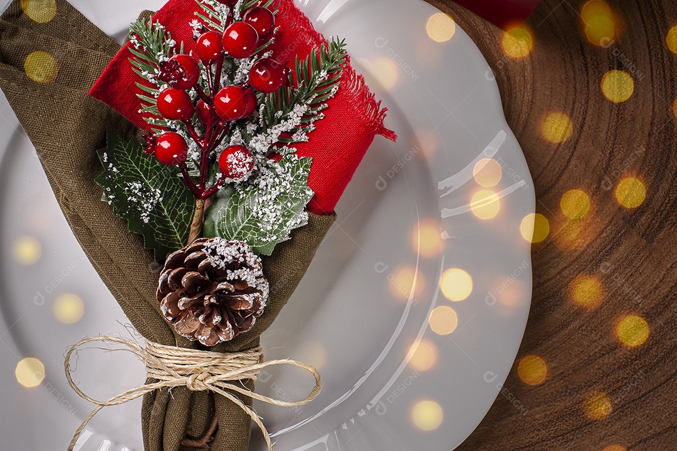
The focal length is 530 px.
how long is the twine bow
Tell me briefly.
The estimated length of the twine bow is 113mm.

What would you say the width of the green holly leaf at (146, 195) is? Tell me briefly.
The width across the green holly leaf at (146, 195) works out to 32mm.

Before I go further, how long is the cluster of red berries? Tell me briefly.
The overall length of the cluster of red berries works out to 70mm.

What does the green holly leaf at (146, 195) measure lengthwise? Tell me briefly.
The physical length of the green holly leaf at (146, 195) comes to roughly 58mm.

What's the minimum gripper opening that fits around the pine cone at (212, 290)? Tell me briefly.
The pine cone at (212, 290) is roughly 42mm across.

